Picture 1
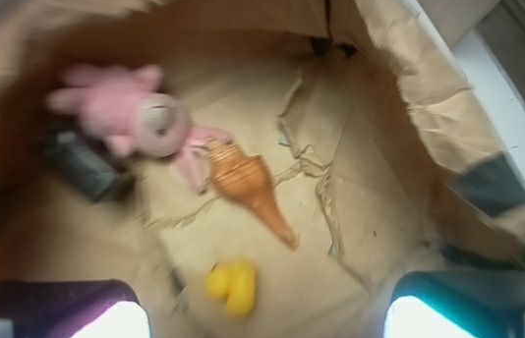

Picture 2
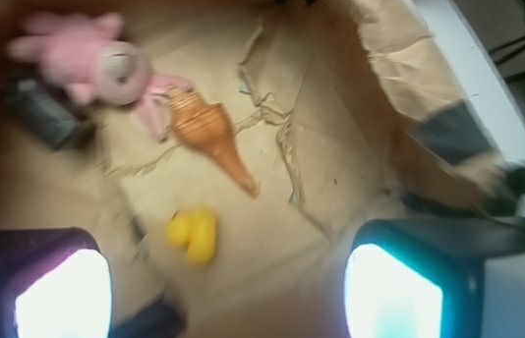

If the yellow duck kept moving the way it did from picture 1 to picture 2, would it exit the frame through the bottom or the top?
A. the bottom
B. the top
B
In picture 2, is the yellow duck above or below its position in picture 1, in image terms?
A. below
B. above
B
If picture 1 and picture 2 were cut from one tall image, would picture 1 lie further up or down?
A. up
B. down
A
